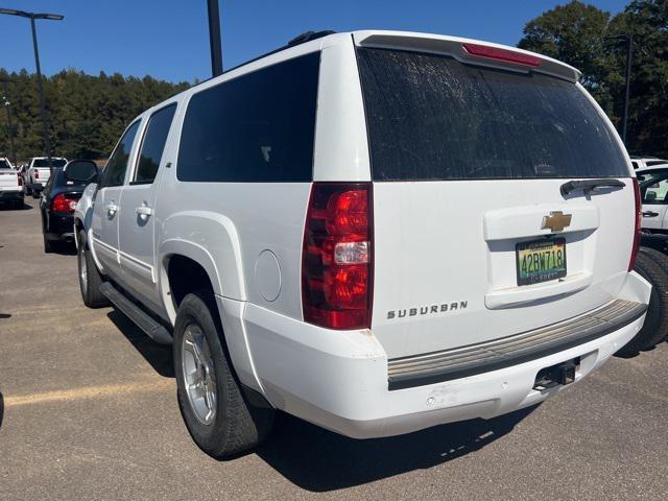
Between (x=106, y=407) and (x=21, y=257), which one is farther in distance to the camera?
(x=21, y=257)

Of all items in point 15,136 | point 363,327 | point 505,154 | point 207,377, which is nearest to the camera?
point 363,327

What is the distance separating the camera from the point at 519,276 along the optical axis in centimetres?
237

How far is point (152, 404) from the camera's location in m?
3.60

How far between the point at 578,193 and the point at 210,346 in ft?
6.31

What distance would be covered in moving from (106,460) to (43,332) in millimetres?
2821

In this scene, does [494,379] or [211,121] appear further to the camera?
[211,121]

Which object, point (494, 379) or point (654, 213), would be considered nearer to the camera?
point (494, 379)

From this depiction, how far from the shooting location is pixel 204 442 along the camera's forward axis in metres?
2.91

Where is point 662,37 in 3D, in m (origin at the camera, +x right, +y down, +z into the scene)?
(20.54, -13.35, 34.09)

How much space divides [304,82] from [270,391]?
1.31 metres

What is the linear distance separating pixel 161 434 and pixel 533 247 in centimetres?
233

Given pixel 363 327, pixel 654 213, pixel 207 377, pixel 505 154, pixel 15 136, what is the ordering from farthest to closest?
pixel 15 136, pixel 654 213, pixel 207 377, pixel 505 154, pixel 363 327

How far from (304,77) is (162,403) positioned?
2.42 metres

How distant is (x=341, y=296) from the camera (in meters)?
1.99

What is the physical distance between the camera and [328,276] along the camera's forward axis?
199cm

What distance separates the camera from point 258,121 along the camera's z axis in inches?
101

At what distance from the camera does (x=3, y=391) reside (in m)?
3.84

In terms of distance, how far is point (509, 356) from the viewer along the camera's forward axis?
2268 millimetres

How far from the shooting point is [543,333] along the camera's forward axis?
8.33ft

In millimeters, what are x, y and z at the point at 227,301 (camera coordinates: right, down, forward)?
(-481, 228, 2451)

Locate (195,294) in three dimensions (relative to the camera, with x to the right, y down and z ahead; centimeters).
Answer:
(-74, 24, 290)

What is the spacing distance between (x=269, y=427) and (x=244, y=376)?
19.0 inches
